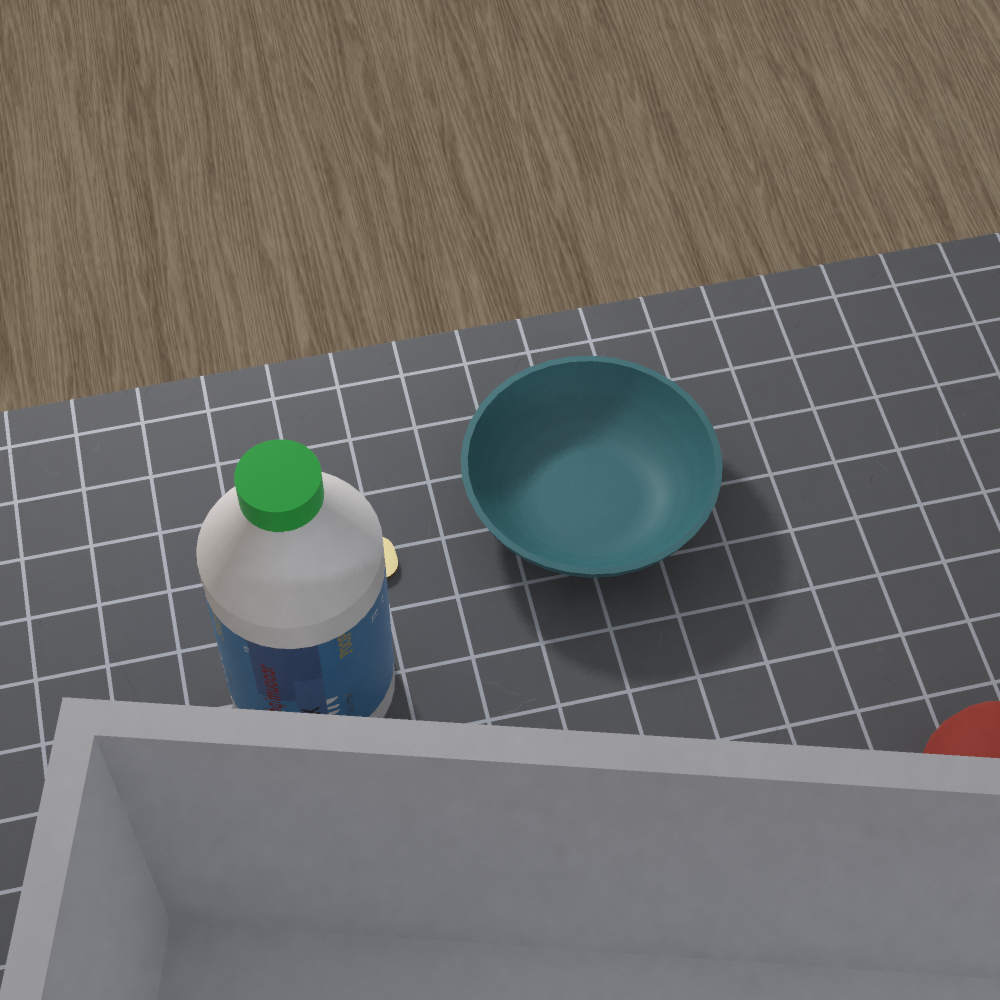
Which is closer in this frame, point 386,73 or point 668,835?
point 668,835

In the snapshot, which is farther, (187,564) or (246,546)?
(187,564)

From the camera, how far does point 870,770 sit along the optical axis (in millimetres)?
578

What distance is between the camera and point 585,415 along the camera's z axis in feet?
2.76

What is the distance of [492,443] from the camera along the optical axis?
0.82 metres

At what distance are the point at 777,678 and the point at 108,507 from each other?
11.74 inches

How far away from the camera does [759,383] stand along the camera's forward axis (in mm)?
865

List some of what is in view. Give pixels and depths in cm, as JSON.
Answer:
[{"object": "bowl", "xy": [591, 466], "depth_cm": 83.5}]

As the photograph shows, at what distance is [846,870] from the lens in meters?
0.63

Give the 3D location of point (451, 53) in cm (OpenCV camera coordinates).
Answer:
(-5.5, -50.9, 215.2)

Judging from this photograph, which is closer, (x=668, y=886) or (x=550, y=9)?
(x=668, y=886)

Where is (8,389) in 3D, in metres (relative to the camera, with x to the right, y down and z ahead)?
(-0.494, -0.111, 1.897)

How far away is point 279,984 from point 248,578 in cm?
16.1

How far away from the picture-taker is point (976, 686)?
78.3cm

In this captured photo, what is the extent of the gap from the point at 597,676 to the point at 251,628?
171 mm

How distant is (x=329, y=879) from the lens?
2.210 ft

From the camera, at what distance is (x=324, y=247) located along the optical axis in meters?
2.00

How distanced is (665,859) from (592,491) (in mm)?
230
